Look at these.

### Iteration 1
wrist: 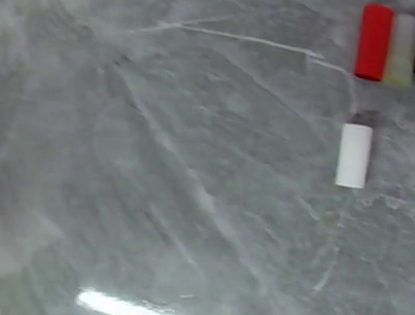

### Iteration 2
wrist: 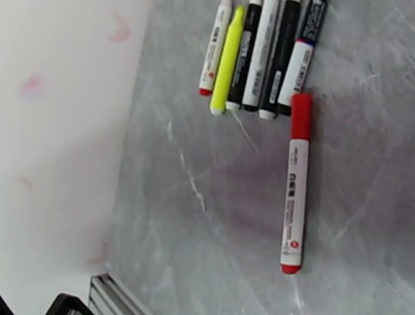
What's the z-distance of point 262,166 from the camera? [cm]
40 centimetres
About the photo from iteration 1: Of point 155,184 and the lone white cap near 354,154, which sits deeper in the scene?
point 155,184
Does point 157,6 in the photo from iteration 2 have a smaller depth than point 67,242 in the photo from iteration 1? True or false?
false
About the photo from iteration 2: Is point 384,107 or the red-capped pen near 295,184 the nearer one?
point 384,107
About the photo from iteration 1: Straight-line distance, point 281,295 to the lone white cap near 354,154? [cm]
9 centimetres
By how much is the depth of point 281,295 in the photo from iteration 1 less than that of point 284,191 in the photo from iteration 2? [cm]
14 centimetres
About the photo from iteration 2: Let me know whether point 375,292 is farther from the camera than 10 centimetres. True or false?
true
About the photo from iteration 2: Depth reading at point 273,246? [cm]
37 centimetres
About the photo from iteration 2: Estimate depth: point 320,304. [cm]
31 centimetres
